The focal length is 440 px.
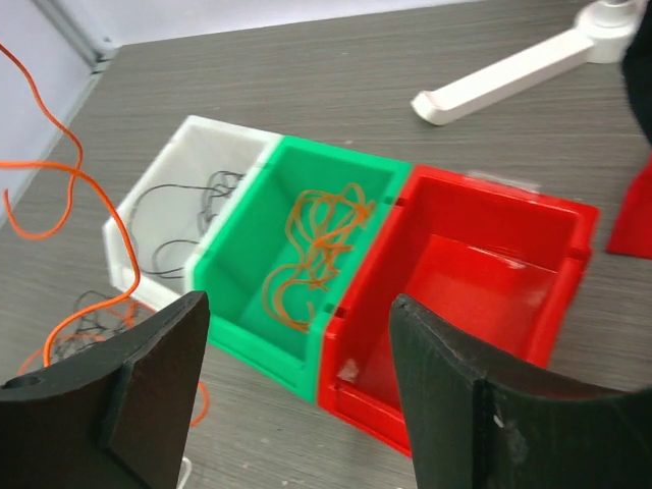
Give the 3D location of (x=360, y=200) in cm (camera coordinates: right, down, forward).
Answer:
(2.8, -3.7, 37.3)

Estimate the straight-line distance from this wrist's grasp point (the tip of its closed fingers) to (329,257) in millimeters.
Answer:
243

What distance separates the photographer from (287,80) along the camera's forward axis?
0.544 m

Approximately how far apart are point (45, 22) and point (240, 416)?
728 mm

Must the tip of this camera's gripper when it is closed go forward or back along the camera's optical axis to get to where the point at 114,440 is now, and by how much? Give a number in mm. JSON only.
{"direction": "back", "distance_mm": 74}

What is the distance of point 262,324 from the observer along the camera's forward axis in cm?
37.9

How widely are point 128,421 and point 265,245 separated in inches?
12.19

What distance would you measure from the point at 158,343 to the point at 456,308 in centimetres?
27.9

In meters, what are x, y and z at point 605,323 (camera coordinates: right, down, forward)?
(0.190, 0.054, 0.307)

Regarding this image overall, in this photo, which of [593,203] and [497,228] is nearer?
[497,228]

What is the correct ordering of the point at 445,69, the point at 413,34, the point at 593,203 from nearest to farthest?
the point at 593,203 → the point at 445,69 → the point at 413,34

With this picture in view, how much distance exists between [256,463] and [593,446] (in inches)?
12.60

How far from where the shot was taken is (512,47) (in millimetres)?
460

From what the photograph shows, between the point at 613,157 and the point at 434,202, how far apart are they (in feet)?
0.527

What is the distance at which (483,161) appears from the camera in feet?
1.316

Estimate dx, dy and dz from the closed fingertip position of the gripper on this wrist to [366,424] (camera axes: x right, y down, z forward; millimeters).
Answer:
(36, 96, 134)

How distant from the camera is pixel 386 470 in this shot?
0.300 m

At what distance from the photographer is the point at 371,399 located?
0.282 metres

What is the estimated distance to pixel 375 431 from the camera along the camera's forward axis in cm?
28.0

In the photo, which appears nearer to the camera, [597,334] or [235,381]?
[597,334]

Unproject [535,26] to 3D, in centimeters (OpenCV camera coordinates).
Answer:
(21.6, -22.5, 46.5)

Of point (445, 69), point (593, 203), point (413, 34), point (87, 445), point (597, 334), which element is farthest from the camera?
point (413, 34)

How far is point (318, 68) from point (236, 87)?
0.111 meters

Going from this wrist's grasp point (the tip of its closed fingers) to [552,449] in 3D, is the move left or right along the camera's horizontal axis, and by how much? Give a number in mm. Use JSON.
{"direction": "right", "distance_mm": 39}

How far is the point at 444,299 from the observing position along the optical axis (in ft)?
1.133

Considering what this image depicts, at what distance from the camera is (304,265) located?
0.395 metres

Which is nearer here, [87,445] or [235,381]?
[87,445]
